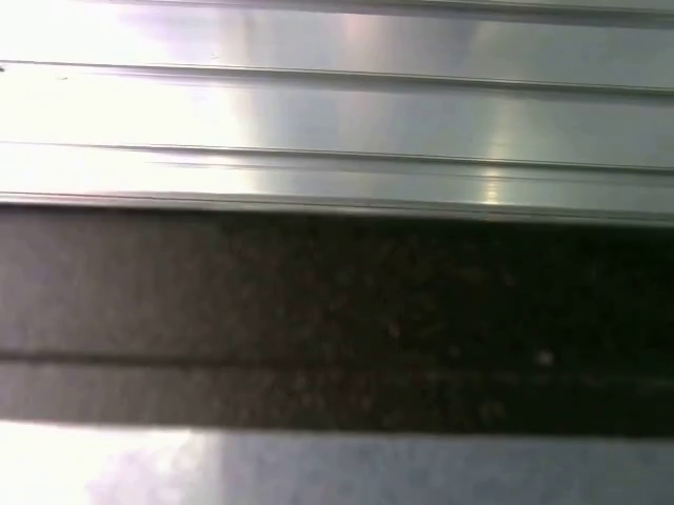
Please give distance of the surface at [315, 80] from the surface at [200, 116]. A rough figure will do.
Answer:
6 centimetres
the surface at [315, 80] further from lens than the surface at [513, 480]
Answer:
yes
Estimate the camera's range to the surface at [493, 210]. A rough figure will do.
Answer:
21 centimetres
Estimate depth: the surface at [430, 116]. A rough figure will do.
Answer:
21 centimetres
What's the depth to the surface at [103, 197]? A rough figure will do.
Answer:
21 centimetres
